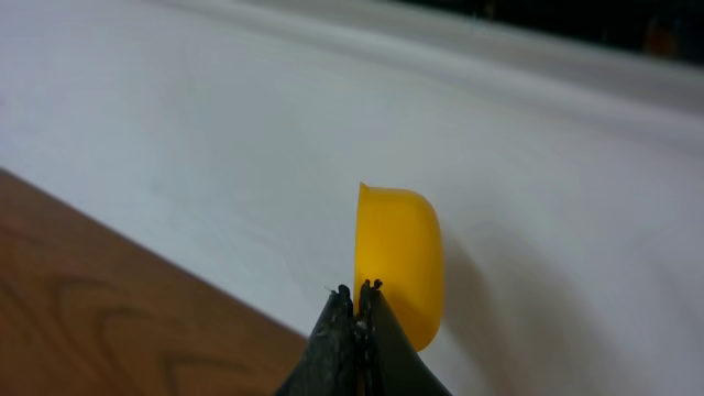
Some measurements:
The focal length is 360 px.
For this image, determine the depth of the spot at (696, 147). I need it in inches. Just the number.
7.5
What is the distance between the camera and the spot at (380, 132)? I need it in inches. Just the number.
10.1
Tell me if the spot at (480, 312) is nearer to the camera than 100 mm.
No
